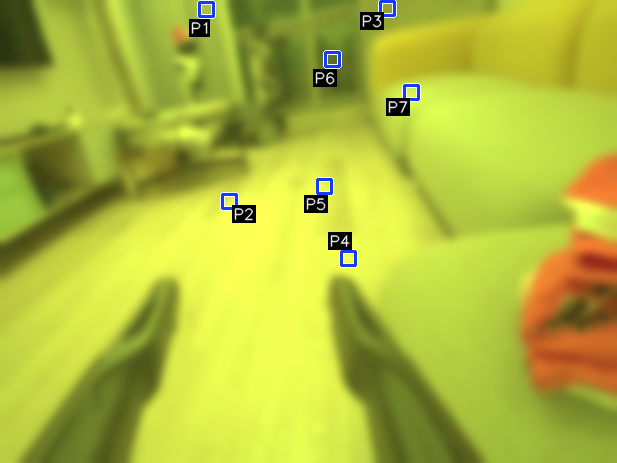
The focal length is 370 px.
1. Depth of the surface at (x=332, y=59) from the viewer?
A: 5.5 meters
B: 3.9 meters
B
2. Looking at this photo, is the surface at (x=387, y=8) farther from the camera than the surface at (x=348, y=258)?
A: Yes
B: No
A
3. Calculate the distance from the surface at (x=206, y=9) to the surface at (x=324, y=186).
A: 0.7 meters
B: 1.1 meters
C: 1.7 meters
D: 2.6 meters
D
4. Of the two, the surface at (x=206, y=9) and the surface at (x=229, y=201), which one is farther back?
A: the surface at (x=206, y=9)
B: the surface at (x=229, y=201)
A
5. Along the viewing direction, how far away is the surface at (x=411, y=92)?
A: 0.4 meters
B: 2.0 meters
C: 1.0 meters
B
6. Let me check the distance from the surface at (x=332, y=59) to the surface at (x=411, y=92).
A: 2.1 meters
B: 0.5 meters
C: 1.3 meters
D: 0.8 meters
A
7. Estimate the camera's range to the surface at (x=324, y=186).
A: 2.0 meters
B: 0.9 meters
A
